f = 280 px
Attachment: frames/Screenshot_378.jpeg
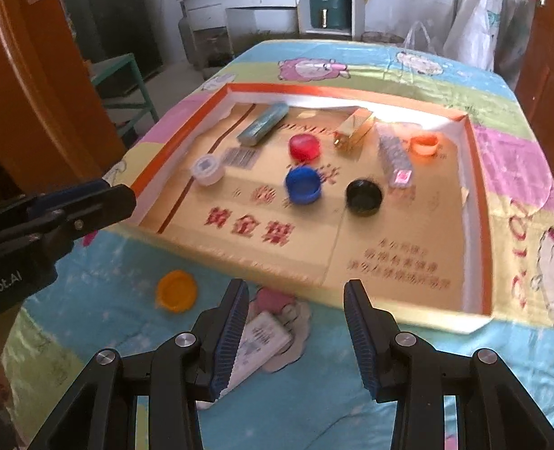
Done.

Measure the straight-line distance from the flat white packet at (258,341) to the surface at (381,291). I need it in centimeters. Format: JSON {"result_cm": 8.7}
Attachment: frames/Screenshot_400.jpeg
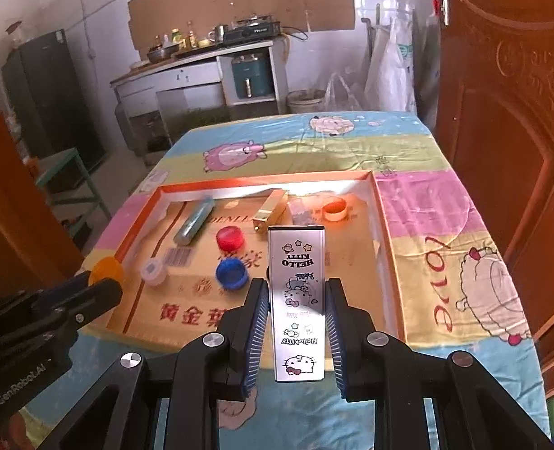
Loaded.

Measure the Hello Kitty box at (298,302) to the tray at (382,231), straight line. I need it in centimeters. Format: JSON {"result_cm": 17.3}
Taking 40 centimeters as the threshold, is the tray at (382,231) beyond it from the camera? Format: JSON {"result": false}
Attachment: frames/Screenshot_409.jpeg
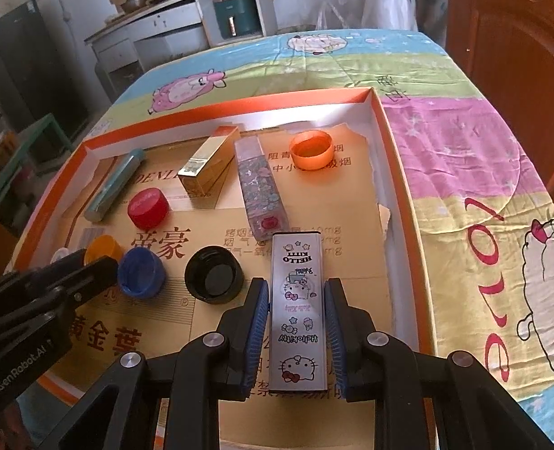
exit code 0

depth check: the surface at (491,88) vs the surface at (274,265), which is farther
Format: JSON {"result": "surface at (491,88)"}
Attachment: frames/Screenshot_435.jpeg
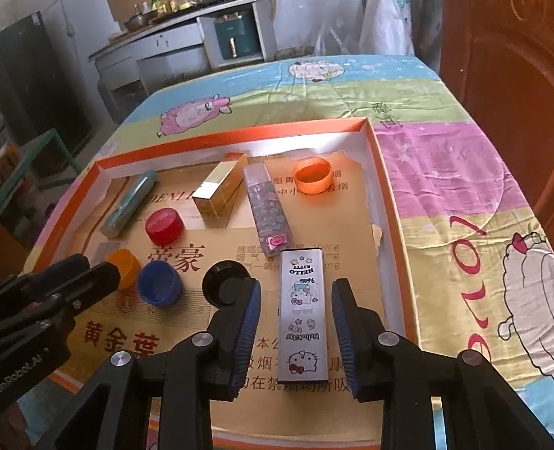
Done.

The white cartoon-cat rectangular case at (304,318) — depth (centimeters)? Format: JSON {"result_cm": 13.8}
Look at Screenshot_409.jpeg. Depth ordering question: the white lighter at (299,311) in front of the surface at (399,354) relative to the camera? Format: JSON {"result": false}
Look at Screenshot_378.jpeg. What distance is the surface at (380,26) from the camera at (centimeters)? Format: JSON {"result_cm": 146.3}
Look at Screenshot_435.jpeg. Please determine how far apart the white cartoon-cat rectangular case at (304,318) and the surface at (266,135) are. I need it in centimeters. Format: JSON {"result_cm": 16.0}
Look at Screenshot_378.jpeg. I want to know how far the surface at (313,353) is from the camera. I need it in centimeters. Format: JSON {"result_cm": 16.1}
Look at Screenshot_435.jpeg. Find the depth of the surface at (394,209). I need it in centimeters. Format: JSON {"result_cm": 14.5}
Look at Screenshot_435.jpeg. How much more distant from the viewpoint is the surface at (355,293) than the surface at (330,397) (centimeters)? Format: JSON {"result_cm": 3.3}
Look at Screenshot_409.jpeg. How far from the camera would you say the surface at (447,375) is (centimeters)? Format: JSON {"result_cm": 6.0}
